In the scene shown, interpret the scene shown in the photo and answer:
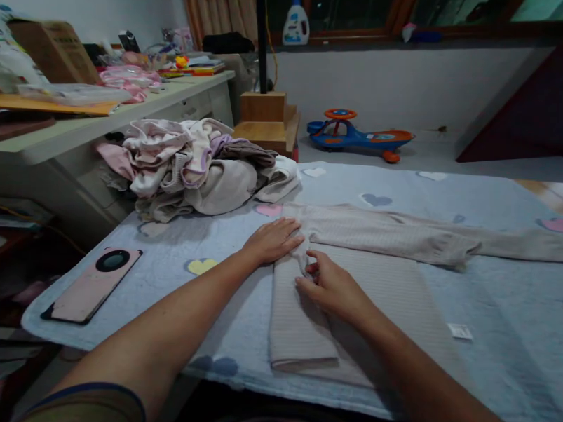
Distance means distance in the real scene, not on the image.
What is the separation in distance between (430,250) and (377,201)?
203 mm

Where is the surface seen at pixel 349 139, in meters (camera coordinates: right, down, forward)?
(0.578, -0.813, 1.926)

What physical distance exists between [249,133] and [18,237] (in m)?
0.812

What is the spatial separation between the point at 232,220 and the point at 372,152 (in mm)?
1839

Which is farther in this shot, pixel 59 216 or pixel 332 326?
pixel 59 216

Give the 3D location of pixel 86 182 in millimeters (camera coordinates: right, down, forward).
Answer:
(-428, -82, 434)

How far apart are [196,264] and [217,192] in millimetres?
209

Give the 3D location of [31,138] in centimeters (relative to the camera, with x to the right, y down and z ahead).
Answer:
(-43.6, -16.8, 33.5)

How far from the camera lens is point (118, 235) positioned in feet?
1.502

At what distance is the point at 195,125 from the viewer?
45.5 centimetres

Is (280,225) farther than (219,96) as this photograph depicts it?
No

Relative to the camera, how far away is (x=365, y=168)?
73.0 centimetres

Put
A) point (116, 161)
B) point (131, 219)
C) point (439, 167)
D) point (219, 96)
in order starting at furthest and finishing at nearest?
point (439, 167), point (219, 96), point (131, 219), point (116, 161)

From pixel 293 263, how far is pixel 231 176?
0.906ft

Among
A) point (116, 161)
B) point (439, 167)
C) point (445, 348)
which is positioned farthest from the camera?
point (439, 167)

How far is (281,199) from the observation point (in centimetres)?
58.4

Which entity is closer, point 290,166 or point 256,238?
point 256,238

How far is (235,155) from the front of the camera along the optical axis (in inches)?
18.80

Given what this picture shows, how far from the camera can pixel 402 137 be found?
185.4cm

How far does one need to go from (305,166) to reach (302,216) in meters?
0.325

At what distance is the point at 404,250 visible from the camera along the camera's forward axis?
0.440 metres

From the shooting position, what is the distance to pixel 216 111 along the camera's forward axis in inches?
41.49

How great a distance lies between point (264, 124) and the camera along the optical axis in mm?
911
